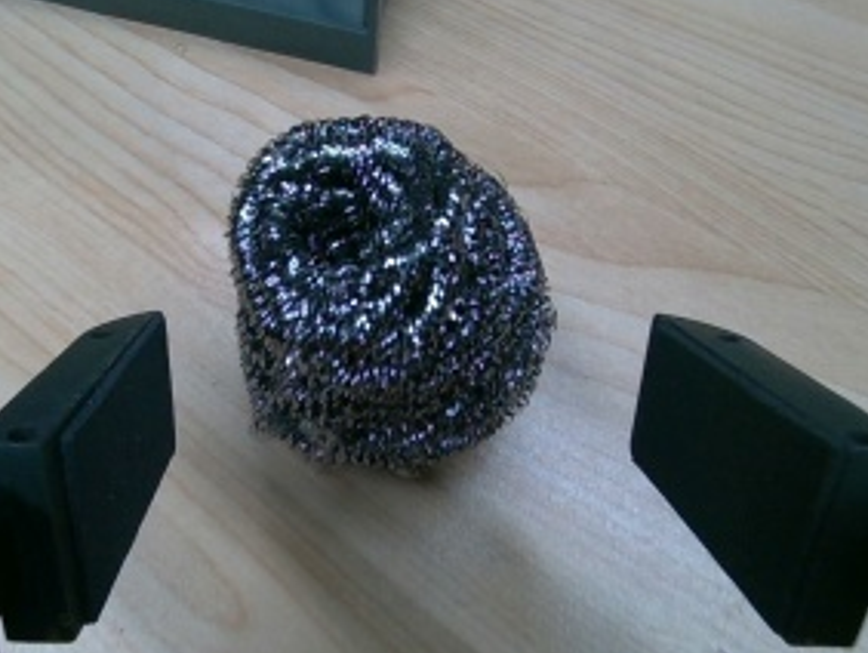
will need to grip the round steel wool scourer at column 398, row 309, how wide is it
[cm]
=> About 4.9 cm.
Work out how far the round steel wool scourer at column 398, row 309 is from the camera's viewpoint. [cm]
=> About 9.7 cm.
